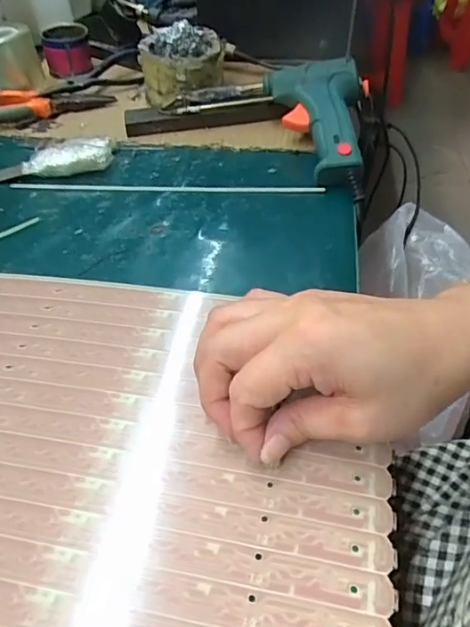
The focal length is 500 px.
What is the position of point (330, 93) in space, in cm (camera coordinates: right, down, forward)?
(9.0, -20.7, 47.1)

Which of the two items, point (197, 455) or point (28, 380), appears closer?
point (197, 455)

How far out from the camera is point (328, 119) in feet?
1.486

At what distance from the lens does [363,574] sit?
22.2cm

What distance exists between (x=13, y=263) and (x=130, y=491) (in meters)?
0.221

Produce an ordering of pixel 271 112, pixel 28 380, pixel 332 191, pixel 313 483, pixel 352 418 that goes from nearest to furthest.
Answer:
pixel 352 418 < pixel 313 483 < pixel 28 380 < pixel 332 191 < pixel 271 112

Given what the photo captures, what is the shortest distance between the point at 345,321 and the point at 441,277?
493 mm

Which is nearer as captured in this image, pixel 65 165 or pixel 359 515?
pixel 359 515

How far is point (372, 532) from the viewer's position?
235 mm

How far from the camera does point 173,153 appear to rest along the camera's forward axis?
494mm

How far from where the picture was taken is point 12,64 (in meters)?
0.561

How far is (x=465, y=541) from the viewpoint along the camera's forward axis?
0.996 ft

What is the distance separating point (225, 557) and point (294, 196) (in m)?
0.302

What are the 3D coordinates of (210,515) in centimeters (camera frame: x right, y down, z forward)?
(-1.2, 9.6, 23.9)

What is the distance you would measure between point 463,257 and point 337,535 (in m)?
0.529

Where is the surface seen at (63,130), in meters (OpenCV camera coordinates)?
(-0.182, -0.195, 0.534)

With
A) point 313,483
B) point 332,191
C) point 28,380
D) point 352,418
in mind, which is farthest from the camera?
point 332,191

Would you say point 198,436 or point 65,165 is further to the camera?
point 65,165

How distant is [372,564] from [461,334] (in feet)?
0.360

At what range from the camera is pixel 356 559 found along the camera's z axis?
0.226m

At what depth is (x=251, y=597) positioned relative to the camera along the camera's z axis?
215 millimetres

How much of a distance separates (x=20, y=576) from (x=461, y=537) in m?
0.248

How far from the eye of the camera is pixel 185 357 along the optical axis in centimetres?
30.8
